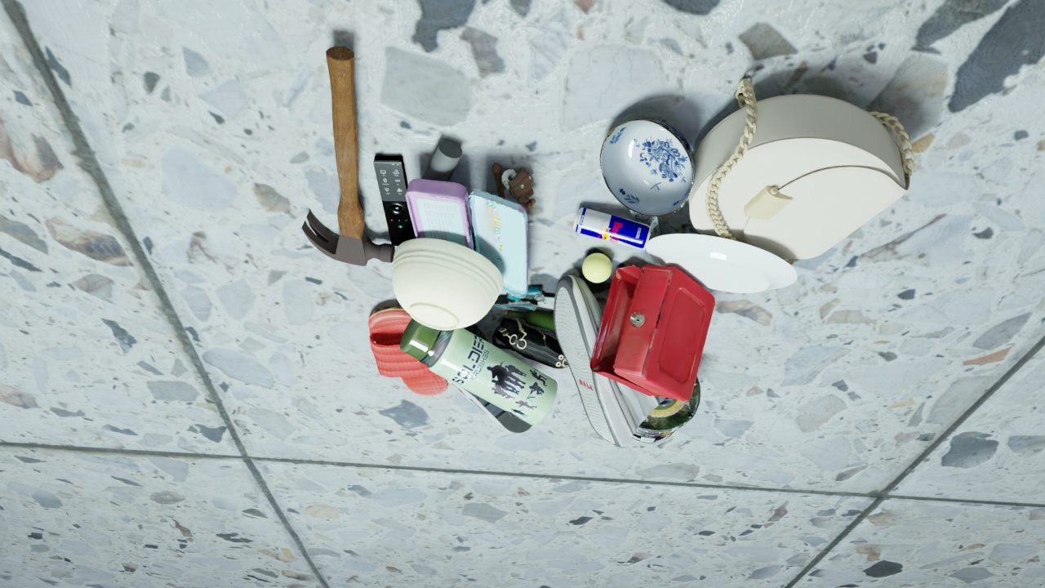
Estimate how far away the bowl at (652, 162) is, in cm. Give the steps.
Opposite edges: (647, 119), (647, 216)
True span parallel to the image plane ≈ 10.9 cm
Apparent span = 216 − 119 = 97 px
Focal length ≈ 750 px
Distance from the camera = focal length × true span ÷ apparent span = 750 × 10.9 ÷ 97 = 84.3 cm
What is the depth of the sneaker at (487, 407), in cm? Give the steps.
Opposite edges: (467, 329), (519, 433)
True span parallel to the image plane ≈ 18.3 cm
Apparent span = √((519 − 467)² + (433 − 329)²) = 116 px
Distance from the camera = focal length × true span ÷ apparent span = 750 × 18.3 ÷ 116 = 118.3 cm
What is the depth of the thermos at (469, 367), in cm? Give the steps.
Opposite edges: (405, 328), (551, 405)
True span parallel to the image plane ≈ 23.7 cm
Apparent span = √((551 − 405)² + (405 − 328)²) = 165 px
Distance from the camera = focal length × true span ÷ apparent span = 750 × 23.7 ÷ 165 = 107.7 cm
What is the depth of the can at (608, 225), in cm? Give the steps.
Opposite edges: (578, 218), (649, 238)
True span parallel to the image plane ≈ 9.3 cm
Apparent span = √((649 − 578)² + (238 − 218)²) = 74 px
Distance from the camera = focal length × true span ÷ apparent span = 750 × 9.3 ÷ 74 = 94.3 cm
